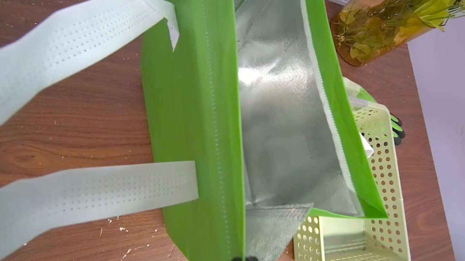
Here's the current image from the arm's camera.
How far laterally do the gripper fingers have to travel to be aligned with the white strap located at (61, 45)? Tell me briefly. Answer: Estimate: 9.1 cm to the left.
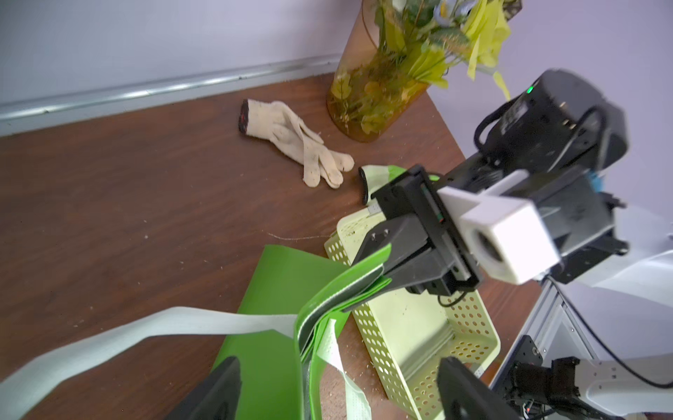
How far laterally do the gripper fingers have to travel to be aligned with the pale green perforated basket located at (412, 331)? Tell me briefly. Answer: Estimate: 13.9 cm to the right.
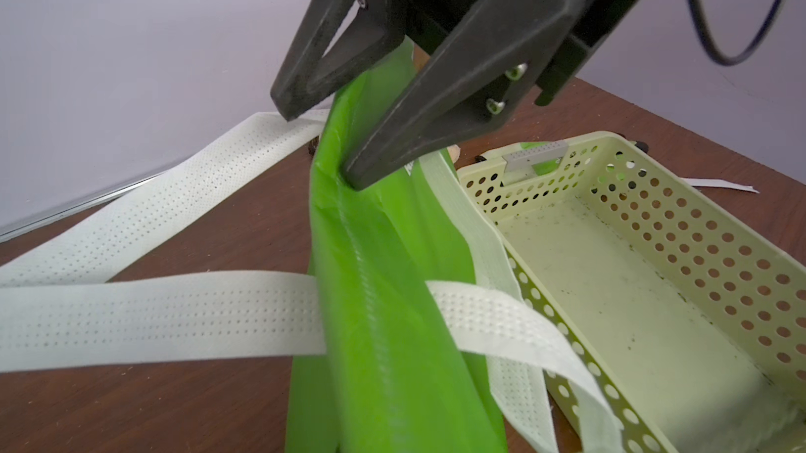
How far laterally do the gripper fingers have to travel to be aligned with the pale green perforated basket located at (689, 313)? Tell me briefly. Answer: Estimate: 32.4 cm to the right.
